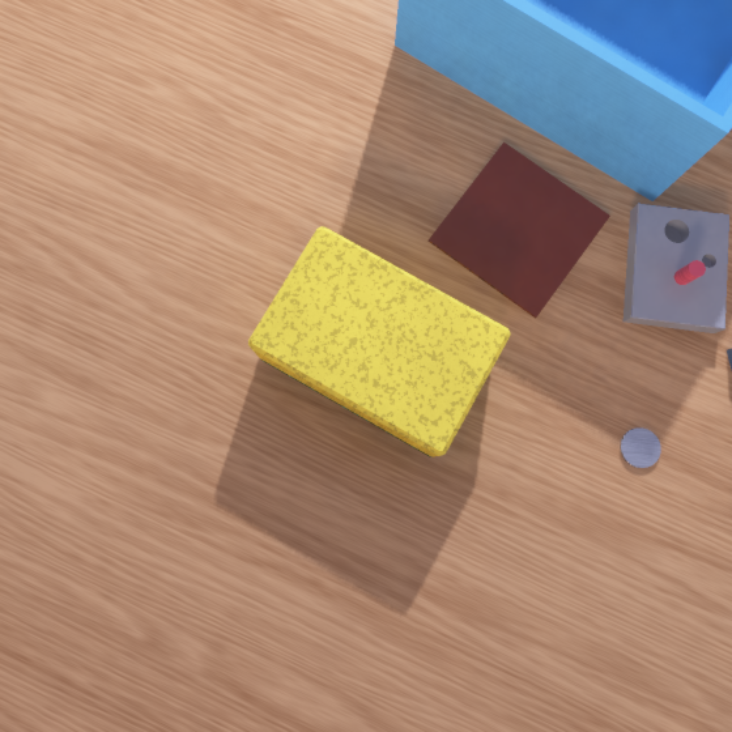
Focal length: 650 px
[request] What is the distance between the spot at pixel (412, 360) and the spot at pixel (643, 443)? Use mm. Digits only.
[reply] 131
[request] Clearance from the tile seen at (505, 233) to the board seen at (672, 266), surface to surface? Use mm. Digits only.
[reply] 11
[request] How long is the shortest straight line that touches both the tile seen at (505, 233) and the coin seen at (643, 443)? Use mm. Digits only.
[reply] 74
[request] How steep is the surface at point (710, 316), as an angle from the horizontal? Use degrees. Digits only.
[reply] 0
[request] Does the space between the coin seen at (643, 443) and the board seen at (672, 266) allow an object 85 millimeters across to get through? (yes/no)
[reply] No
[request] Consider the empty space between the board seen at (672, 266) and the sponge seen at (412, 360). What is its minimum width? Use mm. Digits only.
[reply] 70
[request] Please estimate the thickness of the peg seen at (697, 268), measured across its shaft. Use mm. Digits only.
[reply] 8
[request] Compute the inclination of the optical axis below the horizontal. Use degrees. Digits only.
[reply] 81
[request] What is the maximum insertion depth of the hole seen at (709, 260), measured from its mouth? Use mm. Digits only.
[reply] 5
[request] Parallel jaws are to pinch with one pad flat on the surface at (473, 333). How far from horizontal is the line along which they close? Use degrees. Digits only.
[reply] 90
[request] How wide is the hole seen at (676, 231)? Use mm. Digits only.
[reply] 13
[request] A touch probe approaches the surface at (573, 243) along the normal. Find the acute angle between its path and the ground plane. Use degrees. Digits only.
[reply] 90
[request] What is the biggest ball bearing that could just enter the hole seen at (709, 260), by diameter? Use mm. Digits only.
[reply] 7
